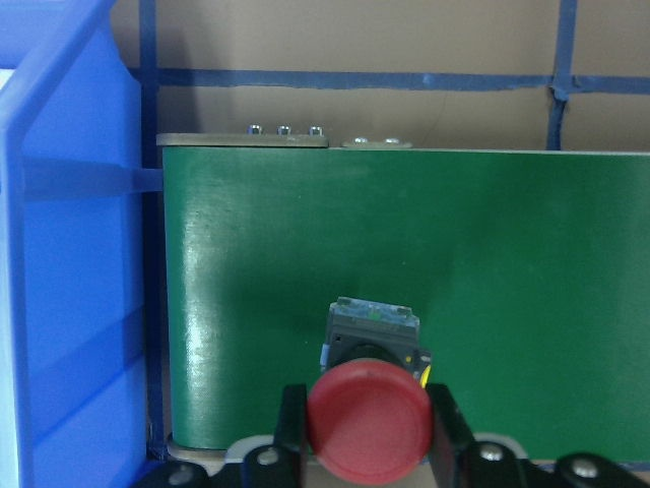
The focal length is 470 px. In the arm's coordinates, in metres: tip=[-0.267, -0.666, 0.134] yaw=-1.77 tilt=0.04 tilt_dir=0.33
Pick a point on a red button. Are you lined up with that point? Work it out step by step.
Red button: pixel (369, 409)
Going straight down, the gripper lands at: (364, 414)
Error right in the image ~ 0.001 m
Error up in the image ~ 0.011 m
Image right, in the arm's axes = (cos(yaw), sin(yaw)) = (cos(-1.77), sin(-1.77)) = (-0.198, -0.980)
Image up, in the arm's axes = (-sin(yaw), cos(yaw)) = (0.980, -0.198)
Move = error right * image right + error up * image up = 0.001 * (-0.198, -0.980) + 0.011 * (0.980, -0.198) = (0.011, -0.003) m
Target = tip + move = (-0.267, -0.666) + (0.011, -0.003) = (-0.256, -0.669) m
Length of the move = sqrt(0.011**2 + (-0.003)**2) = 0.011 m
Lined up (within 0.02 m)? 0.011 < 0.02, so yes
